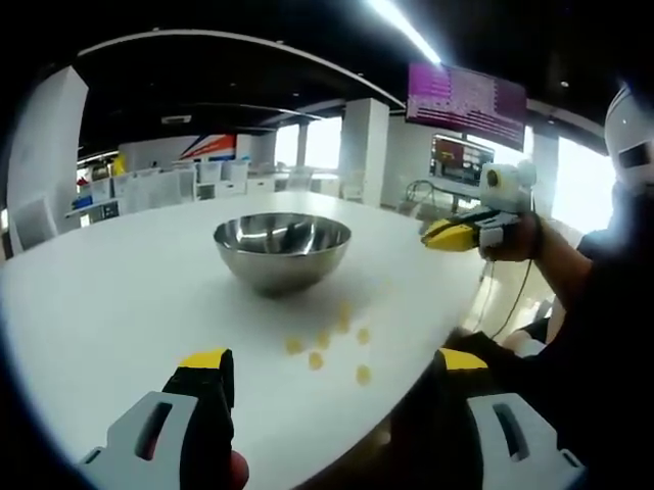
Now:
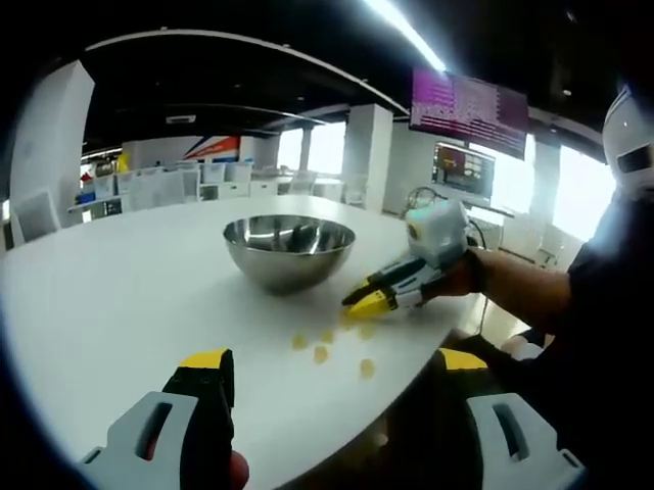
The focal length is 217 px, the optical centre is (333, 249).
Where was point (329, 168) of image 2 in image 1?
[326, 164]
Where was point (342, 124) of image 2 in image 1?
[338, 119]
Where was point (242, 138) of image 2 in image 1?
[238, 136]
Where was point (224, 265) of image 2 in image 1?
[217, 267]
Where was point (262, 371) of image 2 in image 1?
[256, 377]
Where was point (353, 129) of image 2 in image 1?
[349, 123]
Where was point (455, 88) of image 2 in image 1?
[451, 80]
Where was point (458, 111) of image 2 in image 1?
[455, 103]
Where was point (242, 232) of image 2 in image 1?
[234, 233]
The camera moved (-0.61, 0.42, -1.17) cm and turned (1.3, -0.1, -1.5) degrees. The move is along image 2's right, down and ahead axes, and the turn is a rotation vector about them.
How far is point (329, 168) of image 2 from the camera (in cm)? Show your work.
Same point in image 1: (326, 164)
Lens distortion: small
Without the rotation = (326, 164) rotated by (-1.3, 0.1, 1.5) degrees = (329, 169)
Disparity in y = 169 − 168 = 1 px, too small to triangulate
Estimated depth ≈ 547.2 cm
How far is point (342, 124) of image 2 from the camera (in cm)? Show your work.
Same point in image 1: (338, 119)
Lens distortion: too large to triangulate
Estimated depth ≈ 499.6 cm
